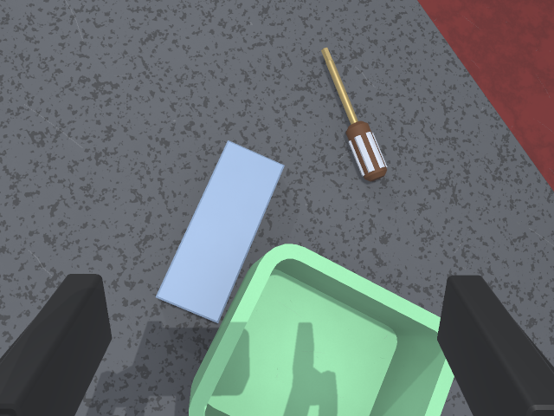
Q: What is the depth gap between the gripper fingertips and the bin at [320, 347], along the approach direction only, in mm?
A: 150 millimeters.
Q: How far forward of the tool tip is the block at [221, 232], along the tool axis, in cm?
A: 16.7 centimeters.
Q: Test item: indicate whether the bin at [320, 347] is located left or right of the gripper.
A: Right.
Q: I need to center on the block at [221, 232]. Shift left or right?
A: Left.
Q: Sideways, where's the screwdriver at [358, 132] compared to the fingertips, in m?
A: Right by 0.056 meters.
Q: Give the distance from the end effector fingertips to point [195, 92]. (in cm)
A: 24.5 centimeters.
